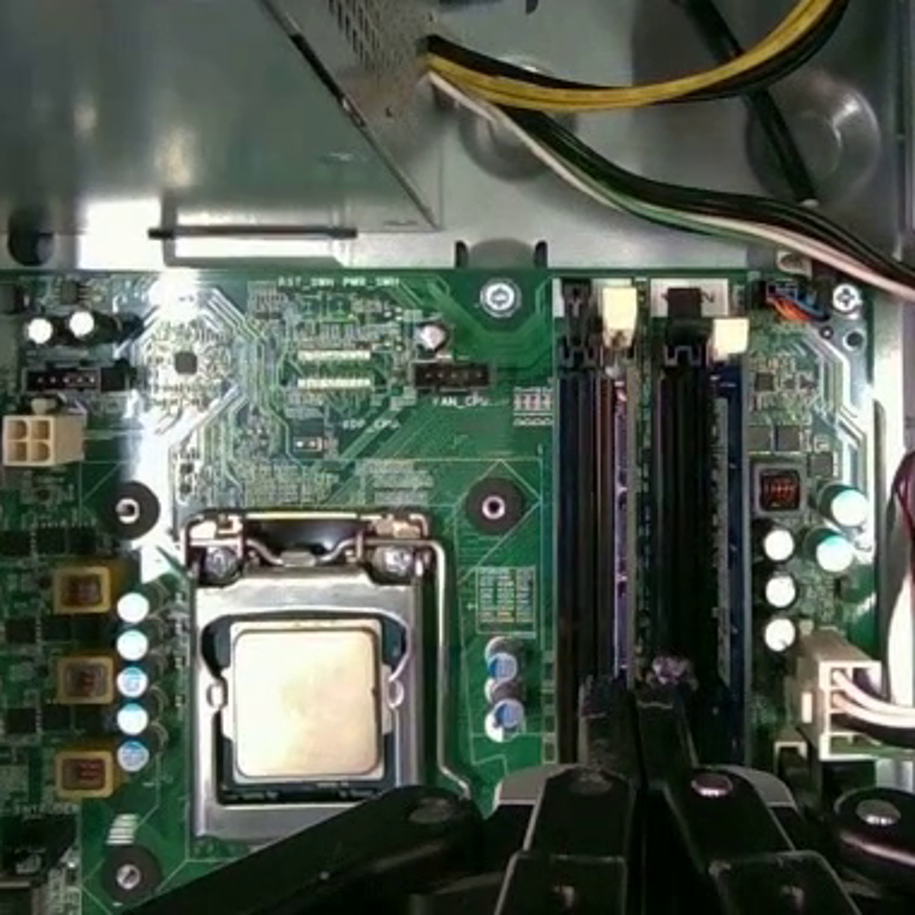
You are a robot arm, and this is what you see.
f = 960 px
Q1. Direction check: does moving the green motherboard at x=80, y=476 to the square silver processor socket at x=303, y=676 mean going left or right in the image?
A1. right

Q2. Compared to the square silver processor socket at x=303, y=676, which way vertically is the green motherboard at x=80, y=476 in the image, down or up?
A2. up

Q3. In terms of width, is the square silver processor socket at x=303, y=676 smaller than 3 in?
A3. yes

